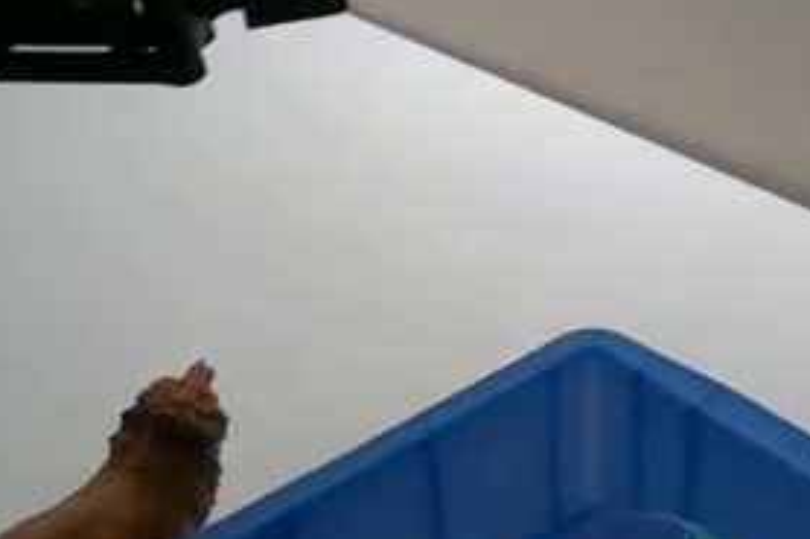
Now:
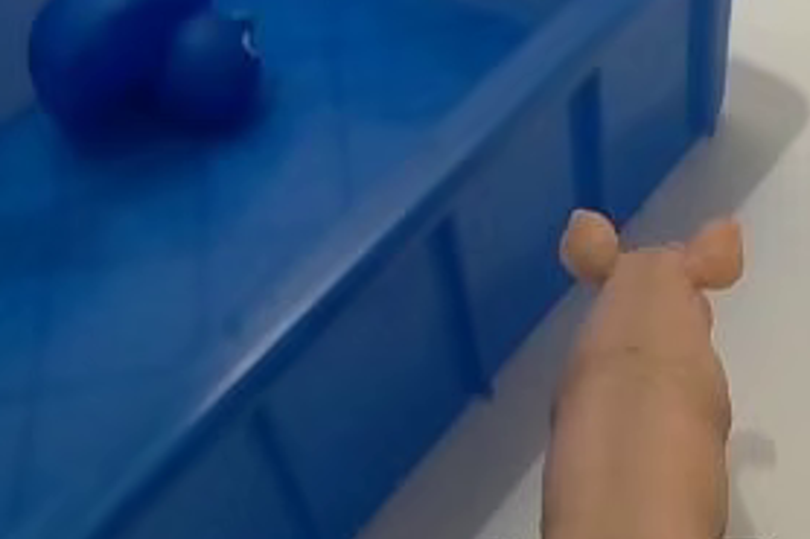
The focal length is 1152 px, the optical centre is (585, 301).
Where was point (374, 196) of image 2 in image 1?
out of view
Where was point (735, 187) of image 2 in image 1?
out of view
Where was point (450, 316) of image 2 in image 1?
out of view
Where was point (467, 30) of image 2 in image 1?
out of view
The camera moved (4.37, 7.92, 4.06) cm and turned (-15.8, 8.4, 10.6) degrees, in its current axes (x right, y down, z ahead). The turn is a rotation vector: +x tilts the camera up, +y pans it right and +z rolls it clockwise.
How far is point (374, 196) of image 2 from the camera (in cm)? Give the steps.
Match in image 1: out of view, so can't triangulate
Depth ≈ 18.1 cm
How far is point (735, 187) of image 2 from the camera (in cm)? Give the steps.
Match in image 1: out of view, so can't triangulate
Depth ≈ 27.9 cm
